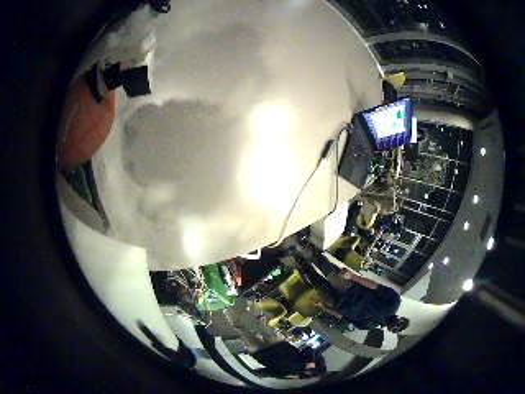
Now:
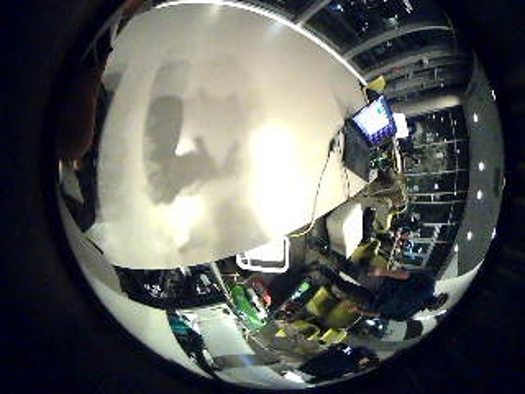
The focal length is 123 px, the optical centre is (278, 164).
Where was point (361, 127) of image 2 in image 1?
[371, 126]
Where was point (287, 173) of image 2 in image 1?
[251, 188]
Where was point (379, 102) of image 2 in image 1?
[403, 107]
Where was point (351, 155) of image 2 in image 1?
[351, 160]
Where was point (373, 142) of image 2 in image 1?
[379, 145]
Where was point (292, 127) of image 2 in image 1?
[270, 119]
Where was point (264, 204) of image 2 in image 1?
[214, 227]
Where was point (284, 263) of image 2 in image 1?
[257, 252]
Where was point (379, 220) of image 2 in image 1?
[364, 216]
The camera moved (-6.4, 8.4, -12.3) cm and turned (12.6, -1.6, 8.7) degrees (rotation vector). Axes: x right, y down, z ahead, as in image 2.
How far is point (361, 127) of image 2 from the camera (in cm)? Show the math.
In image 1: (371, 126)
Lens distortion: too large to triangulate
Depth ≈ 59.8 cm
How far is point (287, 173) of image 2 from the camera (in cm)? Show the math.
In image 1: (251, 188)
Lens distortion: small
Corrected for the turn = (251, 188) rotated by (-12.6, 1.6, -8.7) degrees = (259, 221)
Shift in y = 221 - 173 = 48 px
Pixels from centre = 221 - 164 = 57 px
Depth = (focal length × move down - pixels from centre × move ahead) / shift = (123 × 8.4 - 57 × (-12.3)) / 48 = (1033.2 - (-701.1)) / 48 = 1734.3 / 48 = 36.1 cm
